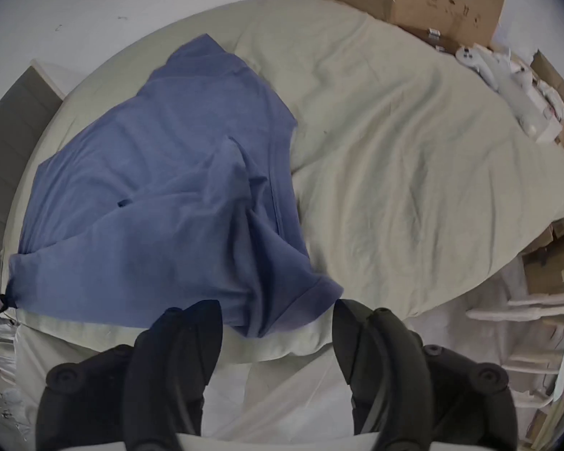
<question>which one is more distant the spot at column 314, row 326 or the spot at column 163, row 267</question>
<answer>the spot at column 163, row 267</answer>
<question>From this vantage point, how far off is the spot at column 320, row 47 in m?</question>
<answer>approximately 0.250 metres</answer>
<question>what depth is the spot at column 267, row 80 at
Give it in m.</question>
<answer>approximately 0.221 metres</answer>
<question>Which of the spot at column 222, row 97 or the spot at column 118, row 77 is the shorter distance from the camera?</question>
<answer>the spot at column 222, row 97</answer>
<question>At what distance from the camera does the spot at column 157, row 163 appear in m?</question>
<answer>approximately 0.231 metres</answer>
<question>Between the spot at column 320, row 47 and the spot at column 314, row 326, how far is it in m?</question>
<answer>approximately 0.387 metres</answer>
